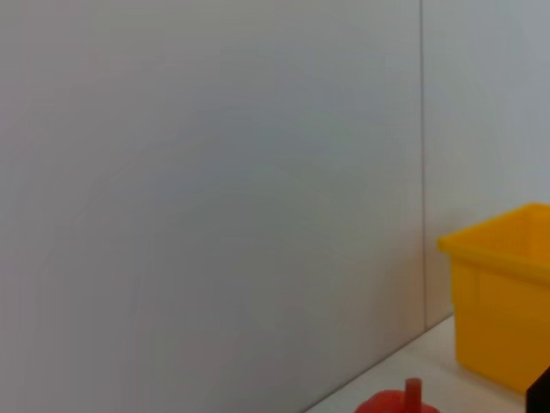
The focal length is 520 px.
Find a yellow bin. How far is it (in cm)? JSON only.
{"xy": [499, 255], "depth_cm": 38.6}
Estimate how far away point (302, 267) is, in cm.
39.6
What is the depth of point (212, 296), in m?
0.35
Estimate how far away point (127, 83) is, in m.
0.29
